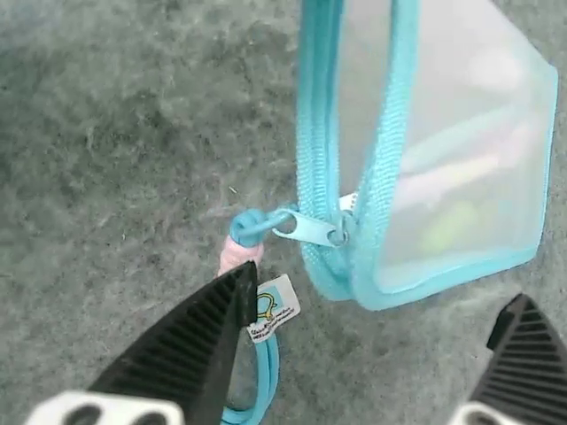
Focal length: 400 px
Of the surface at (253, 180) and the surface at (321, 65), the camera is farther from the surface at (253, 180).
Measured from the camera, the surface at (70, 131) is 17.7 centimeters away.
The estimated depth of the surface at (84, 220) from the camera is 17.8 centimeters.
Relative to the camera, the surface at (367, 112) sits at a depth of 22.8 centimeters.
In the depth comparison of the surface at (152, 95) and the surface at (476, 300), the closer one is the surface at (152, 95).
